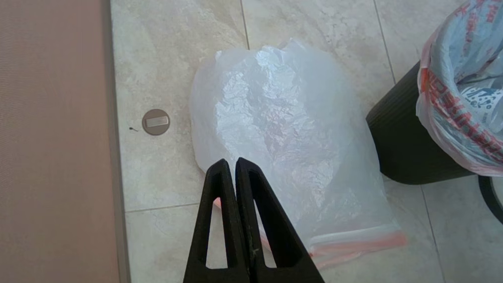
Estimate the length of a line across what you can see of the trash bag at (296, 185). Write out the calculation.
Real size ≈ 41.8 cm
Edge pixels: (252, 50), (322, 265)
Size in pixels = √((322 - 252)² + (265 - 50)²) = 226 px
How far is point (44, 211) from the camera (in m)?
0.368
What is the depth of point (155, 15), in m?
0.755
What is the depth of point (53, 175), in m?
0.390
